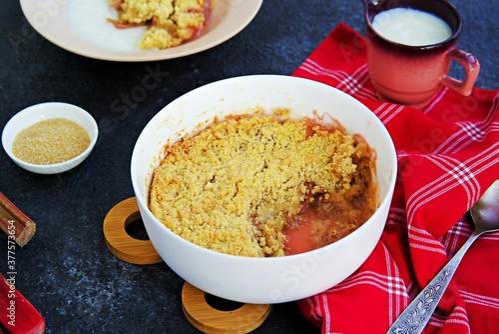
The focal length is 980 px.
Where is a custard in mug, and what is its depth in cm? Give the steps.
Pixel: (411, 27)
Opposite edges: (372, 22), (451, 32)
Apparent size = √((451 − 372)² + (32 − 22)²) = 80 px
True size ≈ 7.0 cm
Distance = focal length × true size ÷ apparent size = 980 × 7.0 ÷ 80 = 85.8 cm
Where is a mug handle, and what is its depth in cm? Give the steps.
Pixel: (468, 70)
Opposite edges: (461, 94), (463, 51)
Apparent size = √((463 − 461)² + (94 − 51)²) = 43 px
True size ≈ 3.7 cm
Distance = focal length × true size ÷ apparent size = 980 × 3.7 ÷ 43 = 84.3 cm
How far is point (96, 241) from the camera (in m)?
0.793
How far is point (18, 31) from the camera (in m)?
1.006
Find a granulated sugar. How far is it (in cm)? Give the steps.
Pixel: (51, 142)
Opposite edges: (12, 148), (88, 135)
Apparent size = √((88 − 12)² + (148 − 135)²) = 77 px
True size ≈ 6.7 cm
Distance = focal length × true size ÷ apparent size = 980 × 6.7 ÷ 77 = 85.3 cm
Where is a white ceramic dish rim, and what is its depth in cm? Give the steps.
Pixel: (231, 257)
Opposite edges: (131, 167), (390, 201)
Apparent size = √((390 − 131)² + (201 − 167)²) = 261 px
True size ≈ 18.2 cm
Distance = focal length × true size ÷ apparent size = 980 × 18.2 ÷ 261 = 68.3 cm
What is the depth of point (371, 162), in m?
0.786
